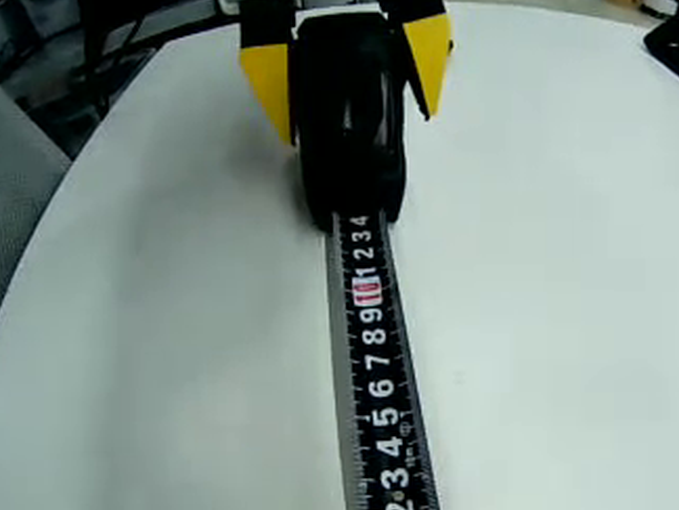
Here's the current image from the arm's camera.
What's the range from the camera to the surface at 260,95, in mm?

It's roughly 182 mm from the lens.

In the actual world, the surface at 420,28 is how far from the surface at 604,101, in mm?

Around 204 mm.

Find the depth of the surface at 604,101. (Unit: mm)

The surface at 604,101 sits about 285 mm away.

